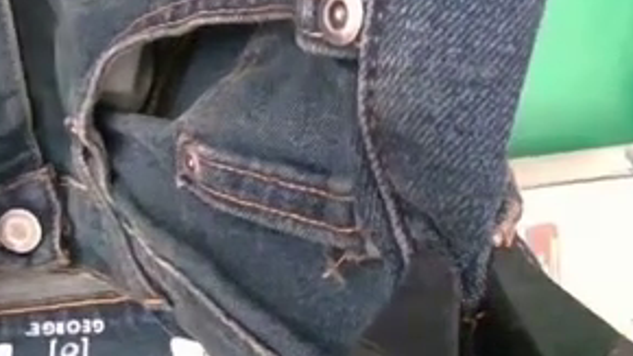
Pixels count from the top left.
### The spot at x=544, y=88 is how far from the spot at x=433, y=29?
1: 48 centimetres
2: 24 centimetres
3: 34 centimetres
2

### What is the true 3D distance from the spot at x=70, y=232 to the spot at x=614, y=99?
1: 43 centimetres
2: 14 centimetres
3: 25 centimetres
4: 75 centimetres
3

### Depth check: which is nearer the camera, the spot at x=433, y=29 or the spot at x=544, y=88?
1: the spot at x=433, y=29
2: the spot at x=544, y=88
1

